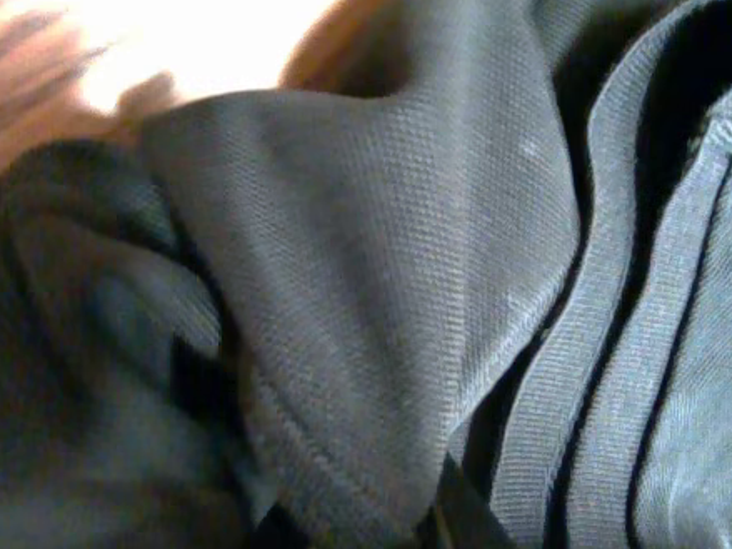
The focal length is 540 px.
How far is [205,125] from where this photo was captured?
0.283 ft

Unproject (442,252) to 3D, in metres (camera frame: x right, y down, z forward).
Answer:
(0.012, -0.003, 0.087)

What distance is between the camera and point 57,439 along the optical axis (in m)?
0.090

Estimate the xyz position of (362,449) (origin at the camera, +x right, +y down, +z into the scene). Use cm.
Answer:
(0.0, 2.4, 7.5)

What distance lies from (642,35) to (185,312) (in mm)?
130

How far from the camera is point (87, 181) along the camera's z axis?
0.277 feet

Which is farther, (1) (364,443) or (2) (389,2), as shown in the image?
(2) (389,2)

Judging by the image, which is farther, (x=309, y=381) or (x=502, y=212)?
(x=502, y=212)

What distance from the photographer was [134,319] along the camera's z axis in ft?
0.281

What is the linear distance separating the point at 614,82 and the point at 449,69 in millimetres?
64

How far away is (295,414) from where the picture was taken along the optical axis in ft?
0.250

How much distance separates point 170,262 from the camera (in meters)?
0.085

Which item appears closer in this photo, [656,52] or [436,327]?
[436,327]

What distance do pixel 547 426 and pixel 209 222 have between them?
12.2 centimetres

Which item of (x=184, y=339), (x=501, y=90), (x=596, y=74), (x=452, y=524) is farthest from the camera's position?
(x=596, y=74)

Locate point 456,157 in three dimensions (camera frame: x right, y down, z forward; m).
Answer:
(0.016, -0.020, 0.095)

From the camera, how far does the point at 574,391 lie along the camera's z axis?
0.162 m

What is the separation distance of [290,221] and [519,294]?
58 millimetres

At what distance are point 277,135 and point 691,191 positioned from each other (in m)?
0.142

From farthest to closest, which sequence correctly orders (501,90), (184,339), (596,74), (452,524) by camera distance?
(596,74), (501,90), (184,339), (452,524)

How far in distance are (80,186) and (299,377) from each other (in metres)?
0.045

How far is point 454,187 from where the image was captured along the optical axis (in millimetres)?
92

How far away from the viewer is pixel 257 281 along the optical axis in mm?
80
